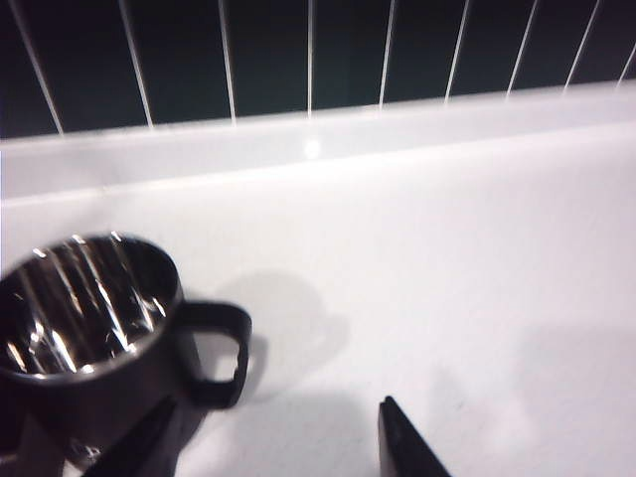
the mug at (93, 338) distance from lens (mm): 246
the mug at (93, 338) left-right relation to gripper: left
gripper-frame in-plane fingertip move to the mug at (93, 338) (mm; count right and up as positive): [-118, -94]
